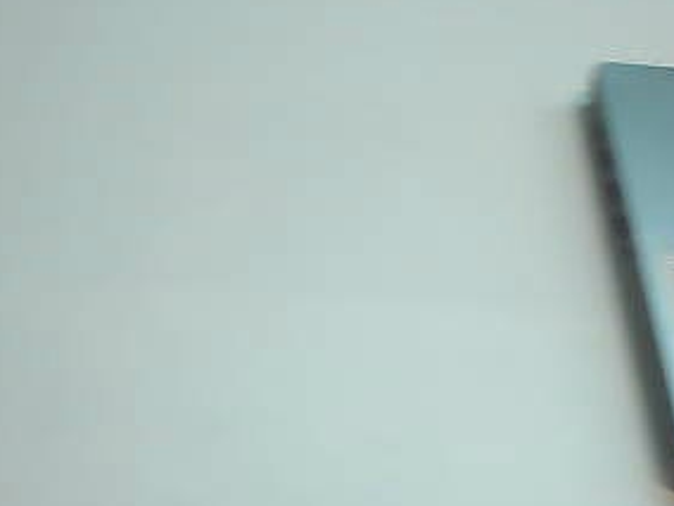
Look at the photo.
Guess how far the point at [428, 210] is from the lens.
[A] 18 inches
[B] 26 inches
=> A
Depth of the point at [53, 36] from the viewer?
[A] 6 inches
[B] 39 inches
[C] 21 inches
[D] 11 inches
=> C
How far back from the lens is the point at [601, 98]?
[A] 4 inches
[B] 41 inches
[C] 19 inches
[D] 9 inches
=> C
